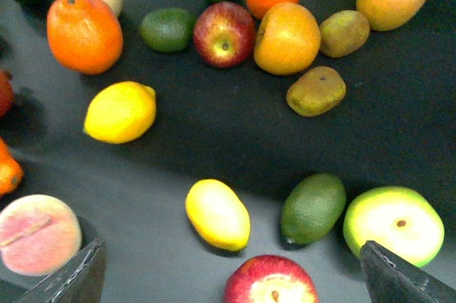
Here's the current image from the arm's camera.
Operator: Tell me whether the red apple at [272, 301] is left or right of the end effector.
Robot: right
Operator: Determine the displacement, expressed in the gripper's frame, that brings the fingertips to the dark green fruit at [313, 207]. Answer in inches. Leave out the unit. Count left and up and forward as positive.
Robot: -4.0, -4.4, +7.3
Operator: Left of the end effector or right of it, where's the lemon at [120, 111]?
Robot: left
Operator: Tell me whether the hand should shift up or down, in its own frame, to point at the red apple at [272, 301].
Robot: down
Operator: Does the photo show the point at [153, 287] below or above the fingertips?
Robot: below
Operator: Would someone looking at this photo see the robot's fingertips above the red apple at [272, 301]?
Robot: yes
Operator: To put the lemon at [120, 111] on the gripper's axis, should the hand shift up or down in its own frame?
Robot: down
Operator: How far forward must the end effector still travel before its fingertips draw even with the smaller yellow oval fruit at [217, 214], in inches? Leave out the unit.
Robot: 7.2
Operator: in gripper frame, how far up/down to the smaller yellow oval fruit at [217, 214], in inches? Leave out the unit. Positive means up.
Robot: -4.6
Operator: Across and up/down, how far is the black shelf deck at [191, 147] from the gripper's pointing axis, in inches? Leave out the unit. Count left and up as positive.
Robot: +1.1, -3.5
